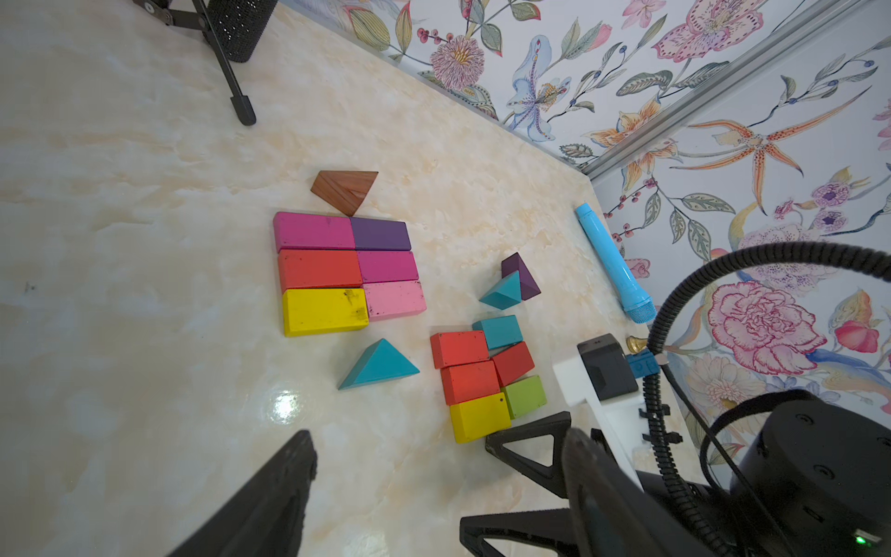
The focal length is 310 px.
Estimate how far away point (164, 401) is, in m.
0.177
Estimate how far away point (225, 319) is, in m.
0.209
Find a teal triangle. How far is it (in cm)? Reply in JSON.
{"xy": [382, 364], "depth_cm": 23.1}
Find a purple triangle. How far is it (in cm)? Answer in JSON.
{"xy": [512, 263], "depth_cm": 39.9}
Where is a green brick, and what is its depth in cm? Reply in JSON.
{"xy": [524, 393], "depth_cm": 33.3}
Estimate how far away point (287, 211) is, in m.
0.263
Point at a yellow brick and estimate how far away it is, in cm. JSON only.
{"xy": [320, 310], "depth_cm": 23.4}
